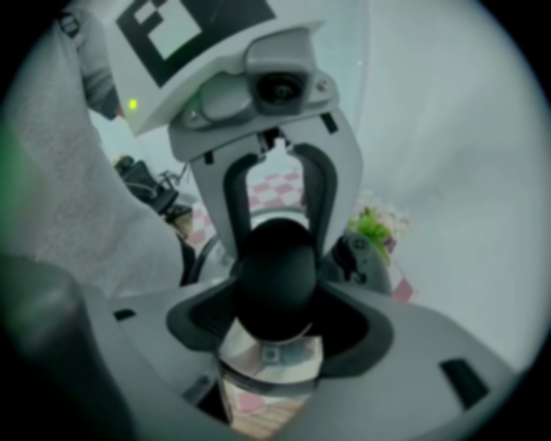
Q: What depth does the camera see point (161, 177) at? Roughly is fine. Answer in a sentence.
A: I'd say 1.23 m.
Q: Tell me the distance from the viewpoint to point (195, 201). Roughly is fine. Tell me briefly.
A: Approximately 1.46 m.
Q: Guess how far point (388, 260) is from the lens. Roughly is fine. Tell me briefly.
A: Looks like 0.22 m.
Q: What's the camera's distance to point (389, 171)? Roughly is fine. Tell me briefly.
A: Somewhere near 0.52 m.
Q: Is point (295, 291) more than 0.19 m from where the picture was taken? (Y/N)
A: N.
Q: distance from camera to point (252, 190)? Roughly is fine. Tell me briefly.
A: 0.61 m, roughly.
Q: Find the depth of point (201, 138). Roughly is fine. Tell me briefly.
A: 0.08 m from the camera.
